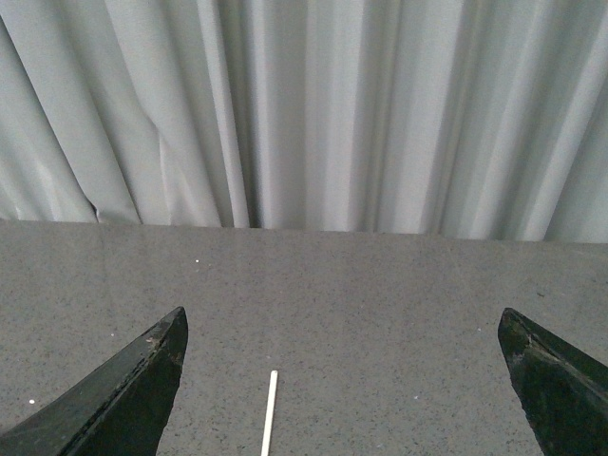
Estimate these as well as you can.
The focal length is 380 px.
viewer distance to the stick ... 0.414m
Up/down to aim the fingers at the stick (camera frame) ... Down
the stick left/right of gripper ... Left
